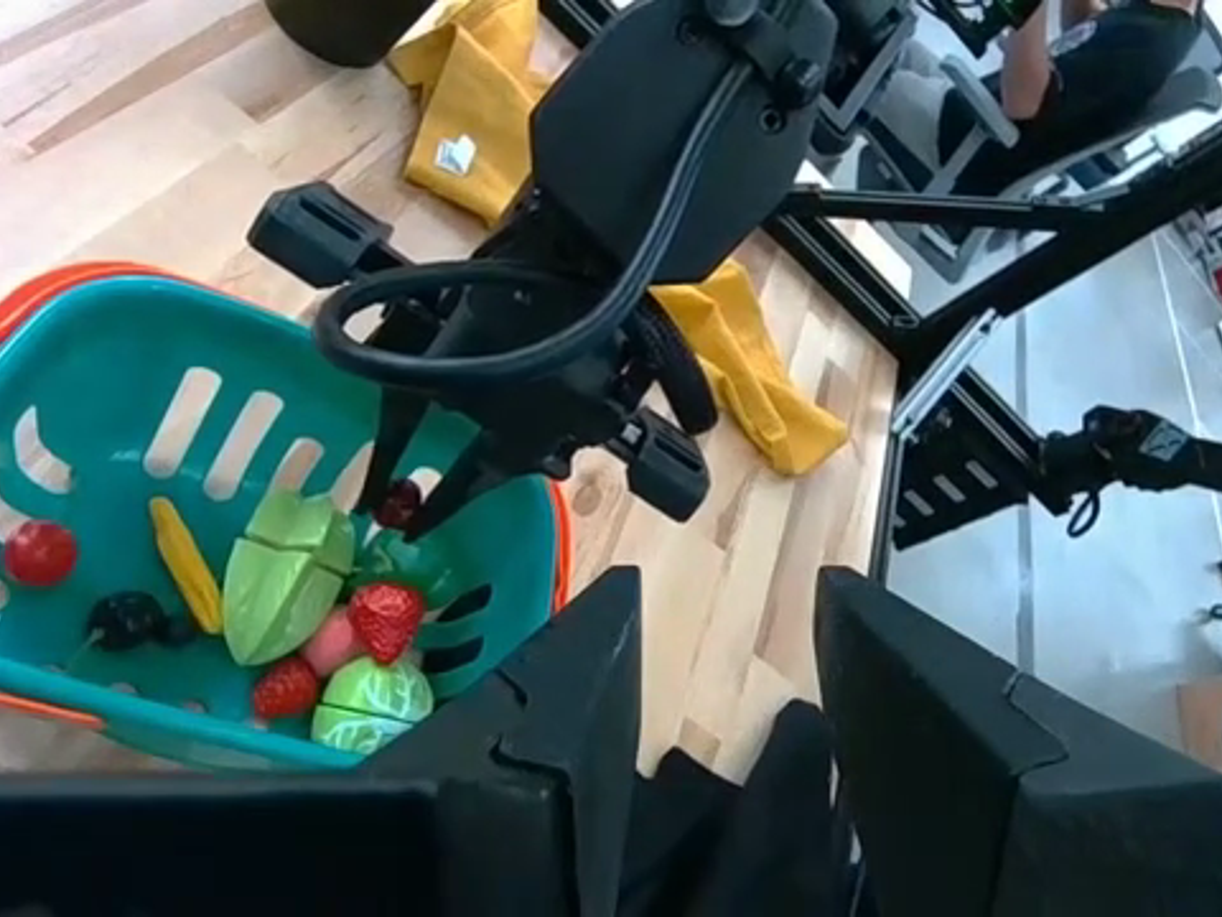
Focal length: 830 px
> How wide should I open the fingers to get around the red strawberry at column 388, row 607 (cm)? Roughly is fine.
~3 centimeters
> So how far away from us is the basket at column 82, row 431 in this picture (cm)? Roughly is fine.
~35 centimeters
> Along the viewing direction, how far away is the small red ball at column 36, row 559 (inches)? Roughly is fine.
~12 inches
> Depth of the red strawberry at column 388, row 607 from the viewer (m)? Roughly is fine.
~0.36 meters
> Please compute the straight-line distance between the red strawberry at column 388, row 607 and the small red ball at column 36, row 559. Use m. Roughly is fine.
~0.13 meters
